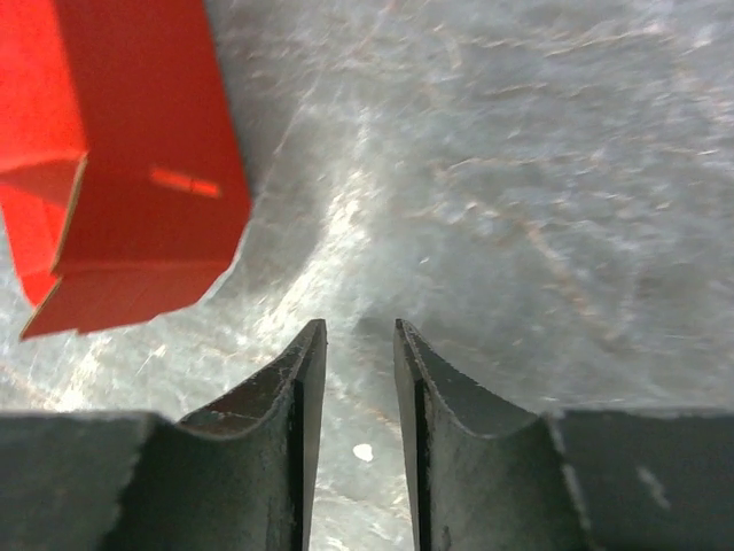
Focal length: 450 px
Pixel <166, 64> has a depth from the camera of 14.0 centimetres.
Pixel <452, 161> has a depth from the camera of 15.9 centimetres.
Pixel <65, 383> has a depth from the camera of 21.1 centimetres.
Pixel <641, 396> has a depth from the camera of 14.7 centimetres.
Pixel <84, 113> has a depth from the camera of 10.3 centimetres.
